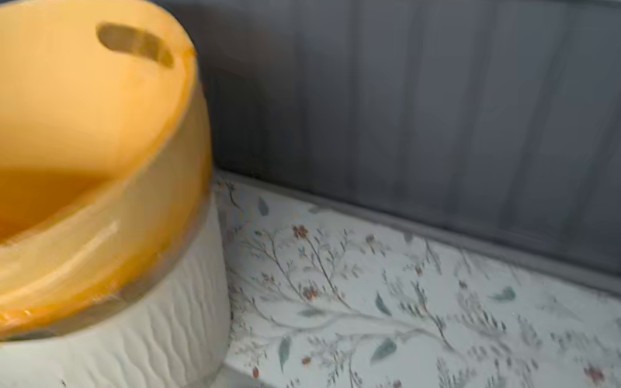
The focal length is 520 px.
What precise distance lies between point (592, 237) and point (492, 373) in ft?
0.546

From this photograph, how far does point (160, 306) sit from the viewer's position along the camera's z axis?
35.6 centimetres

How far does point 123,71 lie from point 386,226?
13.31 inches

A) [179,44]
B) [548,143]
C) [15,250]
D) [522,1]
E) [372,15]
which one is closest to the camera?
[15,250]

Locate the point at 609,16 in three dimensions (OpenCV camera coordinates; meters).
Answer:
(0.216, -0.124, 0.402)

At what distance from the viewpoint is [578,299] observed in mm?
559

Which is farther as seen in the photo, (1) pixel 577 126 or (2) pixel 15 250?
(1) pixel 577 126

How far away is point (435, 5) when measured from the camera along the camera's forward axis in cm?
44.1

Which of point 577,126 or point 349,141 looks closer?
point 577,126

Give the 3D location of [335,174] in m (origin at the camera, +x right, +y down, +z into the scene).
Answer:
(0.026, -0.025, 0.631)

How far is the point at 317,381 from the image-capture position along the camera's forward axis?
51.3 cm

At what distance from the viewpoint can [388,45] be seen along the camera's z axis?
0.486 metres

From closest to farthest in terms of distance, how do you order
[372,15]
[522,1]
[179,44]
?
[179,44] < [522,1] < [372,15]

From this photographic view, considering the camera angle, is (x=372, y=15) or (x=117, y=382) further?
(x=372, y=15)

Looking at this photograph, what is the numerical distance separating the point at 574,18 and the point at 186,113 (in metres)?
0.302

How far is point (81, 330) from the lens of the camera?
30.8cm

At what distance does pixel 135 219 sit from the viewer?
0.288 metres

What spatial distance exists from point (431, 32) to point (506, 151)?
13.8 cm

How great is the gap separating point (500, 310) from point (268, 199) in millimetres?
277

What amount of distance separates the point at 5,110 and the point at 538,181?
1.647 feet

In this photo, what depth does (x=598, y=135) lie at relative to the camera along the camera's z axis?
0.477 m

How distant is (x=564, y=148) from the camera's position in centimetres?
49.9

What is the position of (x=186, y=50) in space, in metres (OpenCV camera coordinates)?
(-0.087, -0.093, 0.344)
